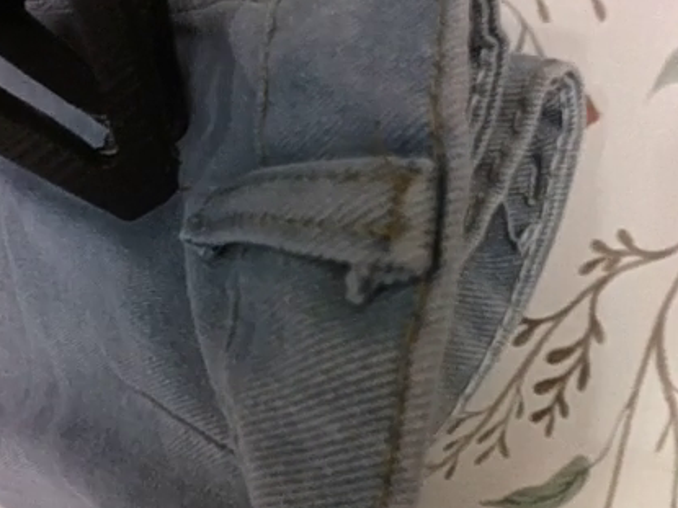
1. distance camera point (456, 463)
It's about 13.0 cm away.
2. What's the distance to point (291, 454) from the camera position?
The depth is 7.7 cm.
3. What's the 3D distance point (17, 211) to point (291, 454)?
Roughly 15.9 cm.
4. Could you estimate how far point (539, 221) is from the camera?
Point (539, 221) sits about 11.0 cm away.
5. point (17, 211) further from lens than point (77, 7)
yes
